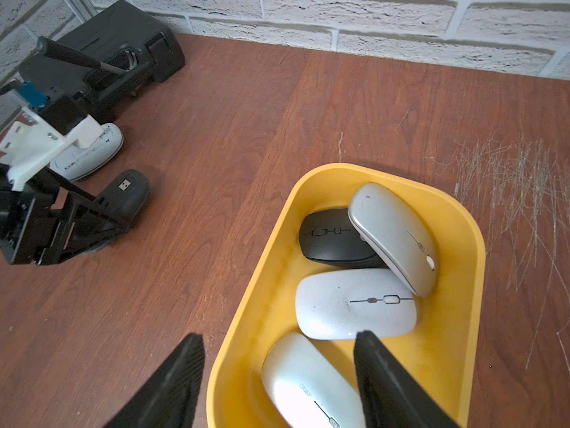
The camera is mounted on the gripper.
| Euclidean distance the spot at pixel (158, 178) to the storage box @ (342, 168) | 262mm |
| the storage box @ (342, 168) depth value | 239mm |
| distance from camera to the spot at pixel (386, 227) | 212mm |
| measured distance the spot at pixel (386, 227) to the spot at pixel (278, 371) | 151mm |
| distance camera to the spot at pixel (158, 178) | 343mm |
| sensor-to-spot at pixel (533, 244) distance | 251mm |
